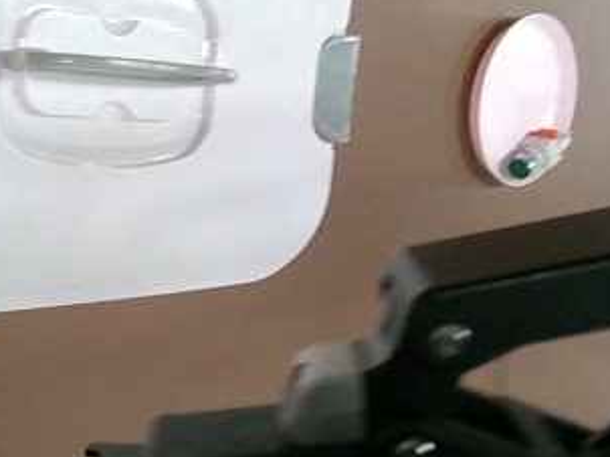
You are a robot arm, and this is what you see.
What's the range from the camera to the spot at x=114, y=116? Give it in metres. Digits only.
0.380

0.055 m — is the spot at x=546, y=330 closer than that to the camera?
No.

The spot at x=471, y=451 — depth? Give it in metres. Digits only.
0.116

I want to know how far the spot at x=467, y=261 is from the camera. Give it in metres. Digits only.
0.124

